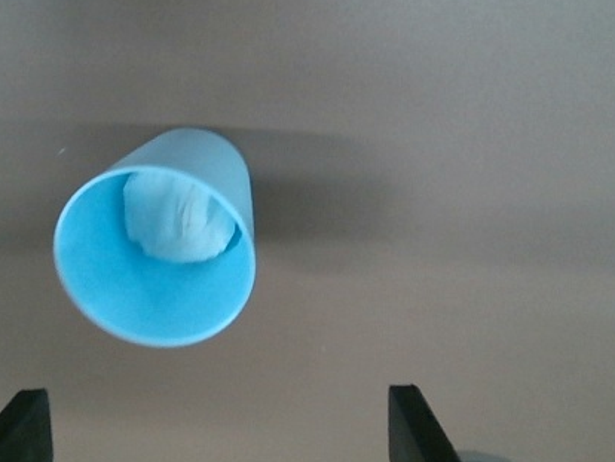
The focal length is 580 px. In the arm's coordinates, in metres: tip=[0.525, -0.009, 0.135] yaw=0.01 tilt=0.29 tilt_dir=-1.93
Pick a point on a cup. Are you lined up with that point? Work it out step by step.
Cup: pixel (147, 300)
Where the gripper would land: (251, 260)
Offset right in the image ≈ -0.047 m
Offset up in the image ≈ -0.027 m
Image right, in the arm's axes = (cos(yaw), sin(yaw)) = (cos(0.01), sin(0.01)) = (1.000, 0.010)
Image up, in the arm's axes = (-sin(yaw), cos(yaw)) = (-0.010, 1.000)
Move = offset right × image right + offset up × image up = -0.047 × (1.000, 0.010) + (-0.027) × (-0.010, 1.000) = (-0.047, -0.027) m
Goal = tip + move = (0.525, -0.009) + (-0.047, -0.027) = (0.478, -0.036) m
Length of the move = √((-0.047)² + (-0.027)²) = 0.054 m
Lined up (within 0.02 m)? 0.054 ≥ 0.02, so no
